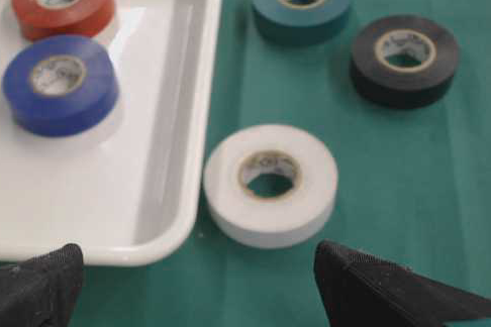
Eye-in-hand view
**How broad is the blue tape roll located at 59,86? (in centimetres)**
It measures about 7.1 centimetres.

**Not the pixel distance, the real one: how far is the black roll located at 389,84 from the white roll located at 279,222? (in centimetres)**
Roughly 12.2 centimetres.

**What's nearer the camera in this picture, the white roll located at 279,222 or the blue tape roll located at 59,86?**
The white roll is closest.

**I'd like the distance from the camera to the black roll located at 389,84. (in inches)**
Its depth is about 15.5 inches.

